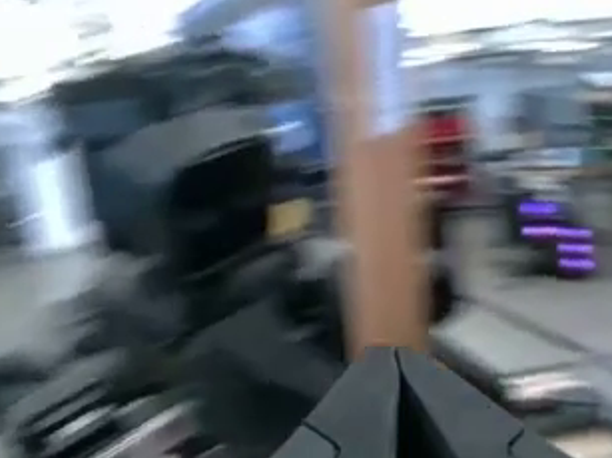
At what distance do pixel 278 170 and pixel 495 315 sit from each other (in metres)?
4.175

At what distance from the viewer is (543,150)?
4.820 m

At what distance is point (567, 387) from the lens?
755 millimetres

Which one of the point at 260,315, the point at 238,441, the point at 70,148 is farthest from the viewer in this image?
the point at 70,148

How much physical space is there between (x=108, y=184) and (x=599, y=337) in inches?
144.43

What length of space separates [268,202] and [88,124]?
84 millimetres

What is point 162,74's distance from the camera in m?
0.276

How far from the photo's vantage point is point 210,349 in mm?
207

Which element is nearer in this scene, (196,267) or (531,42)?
(196,267)

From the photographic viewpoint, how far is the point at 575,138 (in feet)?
15.570

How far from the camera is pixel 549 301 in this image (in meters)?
4.344

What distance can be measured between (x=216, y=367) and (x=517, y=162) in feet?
16.335

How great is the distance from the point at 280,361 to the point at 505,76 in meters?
4.921

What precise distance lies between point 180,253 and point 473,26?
4872 mm

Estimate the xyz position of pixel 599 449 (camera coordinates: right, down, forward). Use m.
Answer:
(0.304, 0.228, 0.644)

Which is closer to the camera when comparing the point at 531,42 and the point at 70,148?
the point at 70,148

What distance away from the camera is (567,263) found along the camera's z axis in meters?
4.875

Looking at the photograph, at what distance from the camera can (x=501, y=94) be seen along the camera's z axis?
4.790m

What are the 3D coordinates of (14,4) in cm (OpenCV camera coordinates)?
(-159.6, -123.0, 369.1)

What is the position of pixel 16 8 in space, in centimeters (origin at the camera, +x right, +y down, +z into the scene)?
(-158.7, -120.9, 369.3)

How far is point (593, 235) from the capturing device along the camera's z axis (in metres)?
4.852

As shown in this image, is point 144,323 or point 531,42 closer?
point 144,323

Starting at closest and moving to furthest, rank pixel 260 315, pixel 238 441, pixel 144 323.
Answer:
pixel 238 441 < pixel 260 315 < pixel 144 323
